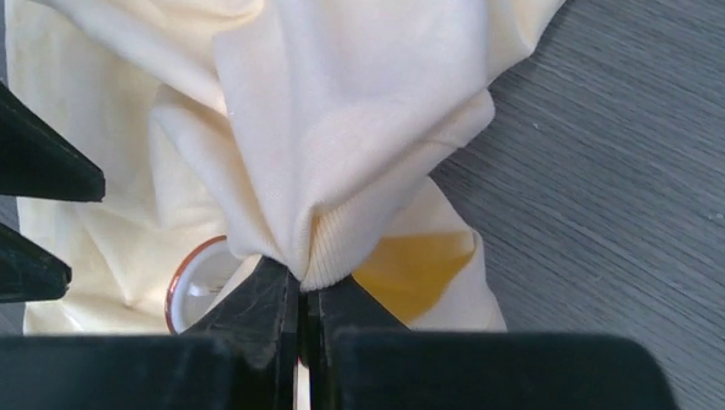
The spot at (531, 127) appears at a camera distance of 226 mm.
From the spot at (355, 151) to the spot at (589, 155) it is 133 mm.
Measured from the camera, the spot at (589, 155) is 219 mm away.
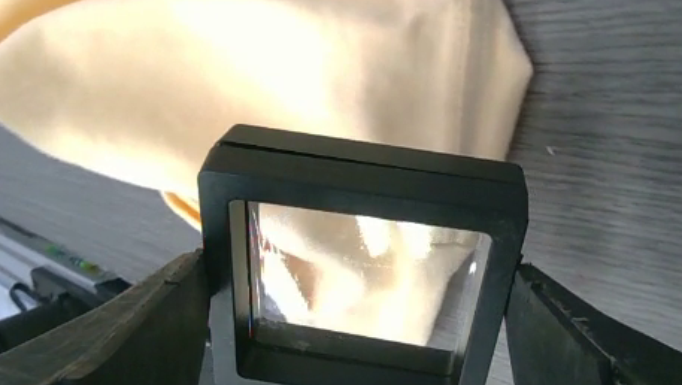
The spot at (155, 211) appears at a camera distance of 400 mm.
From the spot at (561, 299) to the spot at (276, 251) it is 66 mm.
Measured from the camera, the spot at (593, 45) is 173 mm away.
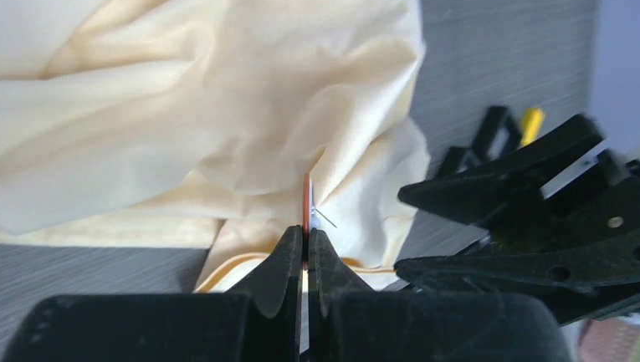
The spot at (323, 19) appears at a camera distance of 231 mm.
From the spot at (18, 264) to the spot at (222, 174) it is 130 mm.
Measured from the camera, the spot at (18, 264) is 206 mm away.
